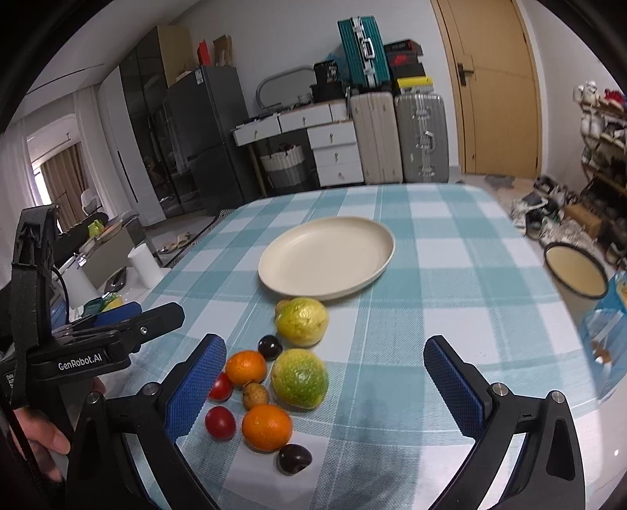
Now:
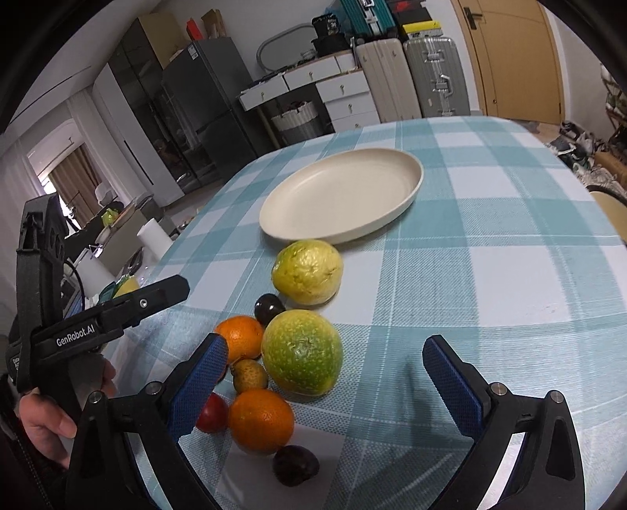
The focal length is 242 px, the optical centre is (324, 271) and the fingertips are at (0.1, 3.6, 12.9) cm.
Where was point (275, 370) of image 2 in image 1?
[283, 388]
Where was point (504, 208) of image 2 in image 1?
[457, 276]
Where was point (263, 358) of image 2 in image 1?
[272, 381]
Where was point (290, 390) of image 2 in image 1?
[290, 405]
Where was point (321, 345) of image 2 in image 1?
[317, 373]
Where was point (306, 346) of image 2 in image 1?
[307, 373]
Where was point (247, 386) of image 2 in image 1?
[256, 402]
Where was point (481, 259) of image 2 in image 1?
[432, 317]
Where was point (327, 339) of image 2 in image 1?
[320, 369]
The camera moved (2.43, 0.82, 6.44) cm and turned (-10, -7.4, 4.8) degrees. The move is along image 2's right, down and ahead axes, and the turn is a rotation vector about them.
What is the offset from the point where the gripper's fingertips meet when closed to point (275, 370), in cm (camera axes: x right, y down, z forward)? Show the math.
In image 1: (283, 388)
Lens distortion: small
Without the rotation = (283, 388) rotated by (10, 7.4, -4.8) degrees = (324, 340)
Disparity in x = 324 - 275 = 49 px
Pixels from centre = 324 - 324 = 0 px
Depth = (focal length * move right - pixels from centre * move ahead) / disparity = (242 * 2.43 - 0 * 6.44) / 49 = (588.06 - 0) / 49 = 588.06 / 49 = 12.0 cm
Right of the camera ≈ -2.6 cm
Down from the camera ≈ 5.3 cm
From the fingertips = (right, down, depth) - fingertips = (-2.6, 5.3, 12.0) - (0.1, 3.6, 12.9) = (-2.7, 1.7, -0.9) cm
Between the fingers? maybe
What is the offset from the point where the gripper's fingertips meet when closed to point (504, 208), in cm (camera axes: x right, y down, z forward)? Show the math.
In image 1: (457, 276)
Lens distortion: too large to triangulate
Depth ≈ 18.3 cm
Right of the camera ≈ 17.8 cm
Down from the camera ≈ -6.3 cm
From the fingertips = (right, down, depth) - fingertips = (17.8, -6.3, 18.3) - (0.1, 3.6, 12.9) = (17.7, -9.9, 5.4) cm
Between the fingers? no
